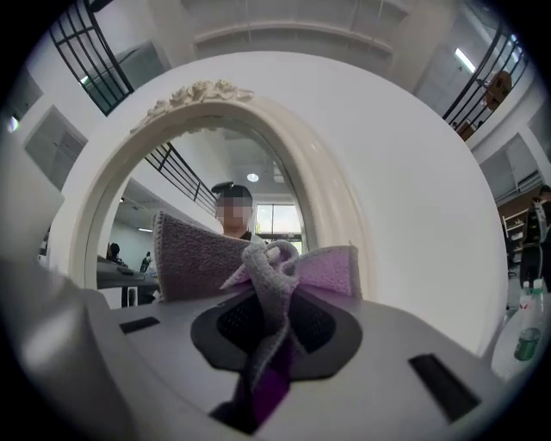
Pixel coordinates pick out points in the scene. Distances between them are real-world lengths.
Q: What's the straight distance from the point at (337, 175) over to the point at (282, 142)? Roughly is fine.
A: roughly 7 centimetres
Q: Tell me the distance from the viewpoint to the point at (337, 175). Roughly is fine.
A: roughly 11 centimetres
Q: Say the depth of the point at (286, 131). Roughly is fine.
A: roughly 13 centimetres
Q: Range to the point at (330, 117)? Roughly is fine.
A: roughly 14 centimetres
Q: dist the point at (330, 117) to the point at (331, 285)? Roughly is fine.
A: roughly 19 centimetres
Q: With the point at (331, 285) as zero, what's the depth of the point at (327, 151)? Roughly is fine.
A: roughly 3 centimetres
